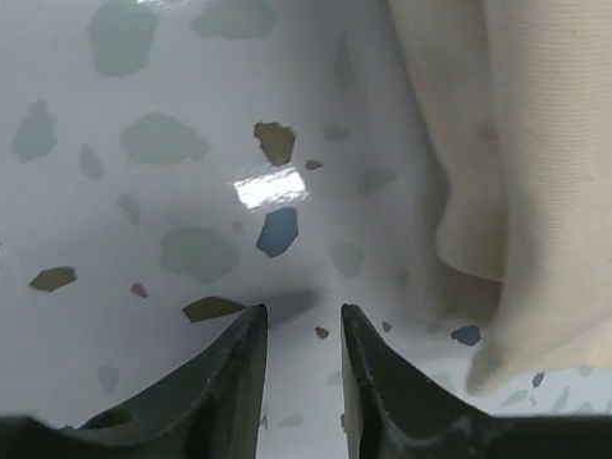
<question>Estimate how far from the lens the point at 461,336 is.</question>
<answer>19.2 cm.</answer>
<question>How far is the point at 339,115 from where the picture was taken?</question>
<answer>14.4 cm.</answer>
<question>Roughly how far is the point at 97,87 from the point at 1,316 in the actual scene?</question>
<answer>6.2 cm.</answer>
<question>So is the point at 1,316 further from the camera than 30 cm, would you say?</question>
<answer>Nope.</answer>
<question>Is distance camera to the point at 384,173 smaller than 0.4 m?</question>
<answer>Yep.</answer>
